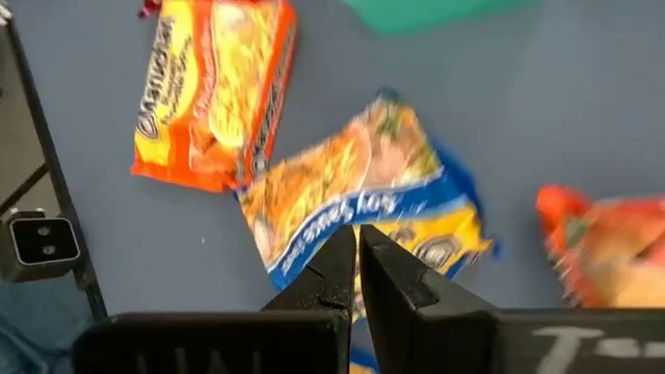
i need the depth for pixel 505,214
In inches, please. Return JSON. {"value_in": 7}
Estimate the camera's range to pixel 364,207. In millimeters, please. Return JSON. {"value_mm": 180}
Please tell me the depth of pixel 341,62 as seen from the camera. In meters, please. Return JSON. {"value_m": 0.23}
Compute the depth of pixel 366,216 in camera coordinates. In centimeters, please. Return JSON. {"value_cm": 18}
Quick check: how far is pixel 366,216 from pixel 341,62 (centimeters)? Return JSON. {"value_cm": 11}
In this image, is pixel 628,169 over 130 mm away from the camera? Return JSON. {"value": true}
